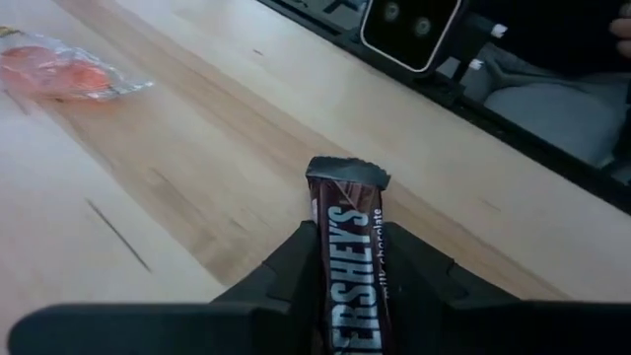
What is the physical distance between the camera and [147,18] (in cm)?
17.9

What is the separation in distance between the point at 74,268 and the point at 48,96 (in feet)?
0.27

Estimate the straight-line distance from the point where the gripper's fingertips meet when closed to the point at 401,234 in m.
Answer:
0.02

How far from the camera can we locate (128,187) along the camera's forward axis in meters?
0.11

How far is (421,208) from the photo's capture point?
0.13 meters

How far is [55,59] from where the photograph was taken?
13.7cm

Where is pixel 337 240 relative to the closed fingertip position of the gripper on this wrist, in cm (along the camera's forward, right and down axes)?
(-1.4, -0.4, -0.1)

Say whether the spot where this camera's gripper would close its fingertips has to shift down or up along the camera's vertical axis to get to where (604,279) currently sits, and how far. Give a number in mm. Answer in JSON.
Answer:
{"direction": "down", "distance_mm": 19}

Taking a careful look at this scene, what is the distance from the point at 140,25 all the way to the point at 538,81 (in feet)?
2.02

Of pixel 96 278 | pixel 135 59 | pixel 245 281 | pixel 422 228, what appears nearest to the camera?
pixel 245 281

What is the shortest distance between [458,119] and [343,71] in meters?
0.07

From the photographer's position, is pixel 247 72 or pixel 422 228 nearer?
pixel 422 228

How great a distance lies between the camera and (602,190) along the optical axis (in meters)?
0.15

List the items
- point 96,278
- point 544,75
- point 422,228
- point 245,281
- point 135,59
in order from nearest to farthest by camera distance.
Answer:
1. point 245,281
2. point 96,278
3. point 422,228
4. point 135,59
5. point 544,75

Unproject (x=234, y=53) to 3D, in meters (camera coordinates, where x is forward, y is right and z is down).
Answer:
(0.171, -0.045, -0.068)

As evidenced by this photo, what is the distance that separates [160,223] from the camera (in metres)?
0.11

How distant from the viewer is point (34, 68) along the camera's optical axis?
5.24 inches

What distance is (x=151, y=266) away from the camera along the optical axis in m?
0.10

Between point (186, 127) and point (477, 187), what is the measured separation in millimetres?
128

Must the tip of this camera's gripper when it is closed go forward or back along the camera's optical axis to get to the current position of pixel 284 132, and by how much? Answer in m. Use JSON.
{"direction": "forward", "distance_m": 0.031}

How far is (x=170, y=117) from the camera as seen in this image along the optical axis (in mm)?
136

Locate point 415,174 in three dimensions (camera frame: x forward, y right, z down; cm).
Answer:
(13.8, 4.2, -0.3)

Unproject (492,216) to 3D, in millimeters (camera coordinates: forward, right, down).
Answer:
(130, 72, 15)

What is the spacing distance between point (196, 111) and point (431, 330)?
4.88 inches

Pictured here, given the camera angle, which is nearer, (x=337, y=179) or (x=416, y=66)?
(x=337, y=179)

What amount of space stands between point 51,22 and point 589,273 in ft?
0.89

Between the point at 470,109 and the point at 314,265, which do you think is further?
the point at 470,109
